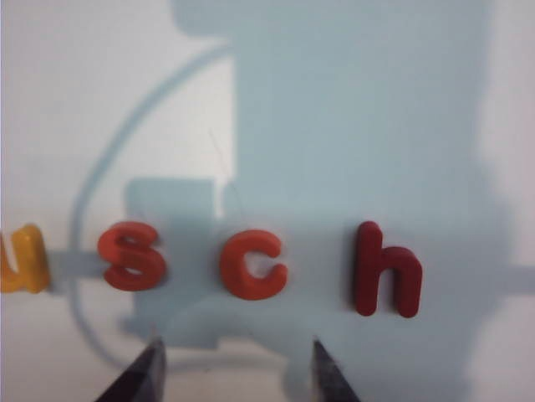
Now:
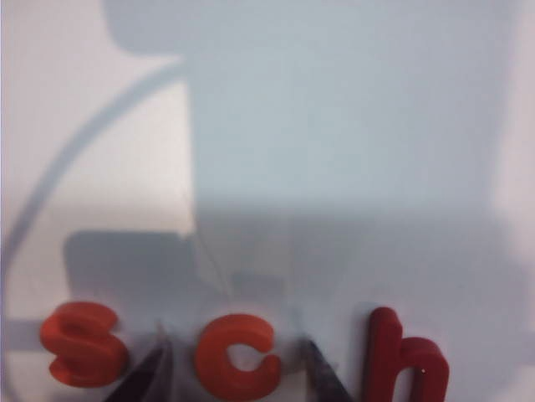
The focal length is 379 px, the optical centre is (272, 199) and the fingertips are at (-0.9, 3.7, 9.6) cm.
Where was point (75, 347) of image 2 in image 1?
[125, 255]
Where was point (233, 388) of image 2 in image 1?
[249, 288]
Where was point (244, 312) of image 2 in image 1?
[259, 229]
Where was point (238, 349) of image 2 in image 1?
[253, 256]
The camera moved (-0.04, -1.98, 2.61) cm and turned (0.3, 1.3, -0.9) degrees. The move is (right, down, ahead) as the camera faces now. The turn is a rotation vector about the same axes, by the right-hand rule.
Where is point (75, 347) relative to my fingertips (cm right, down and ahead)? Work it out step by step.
In image 1: (125, 255)
Lens distortion: small
Corrected for the turn = (125, 255) rotated by (-0.3, -1.3, 0.9) degrees = (114, 255)
Shift in y = 255 - 347 = -92 px
Pixels from centre = 255 - 199 = 56 px
Depth = (focal length · move down - pixels from centre · move ahead) / shift = (379 · (-1.98) - 56 · 2.61) / (-92) = (-750.42 - 146.16) / (-92) = -896.58 / (-92) = 9.7 cm
Right of the camera = (x - centre x) · depth / focal length = (75 - 272) · 9.7 / 379 = -5.0 cm
Down from the camera = (y - centre y) · depth / focal length = (347 - 199) · 9.7 / 379 = 3.8 cm
Offset = (right, down, depth) - fingertips = (-5.0, 3.8, 9.7) - (-0.9, 3.7, 9.6) = (-4.1, 0.1, 0.1) cm
Between the fingers? maybe
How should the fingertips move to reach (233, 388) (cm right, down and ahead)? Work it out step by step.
In image 1: (249, 288)
Lens distortion: small
Corrected for the turn = (249, 288) rotated by (-0.3, -1.3, 0.9) degrees = (239, 290)
Shift in y = 290 - 388 = -98 px
Pixels from centre = 290 - 199 = 91 px
Depth = (focal length · move down - pixels from centre · move ahead) / shift = (379 · (-1.98) - 91 · 2.61) / (-98) = (-750.42 - 237.51) / (-98) = -987.93 / (-98) = 10.1 cm
Right of the camera = (x - centre x) · depth / focal length = (233 - 272) · 10.1 / 379 = -1.0 cm
Down from the camera = (y - centre y) · depth / focal length = (388 - 199) · 10.1 / 379 = 5.0 cm
Offset = (right, down, depth) - fingertips = (-1.0, 5.0, 10.1) - (-0.9, 3.7, 9.6) = (-0.1, 1.3, 0.5) cm
Between the fingers? maybe
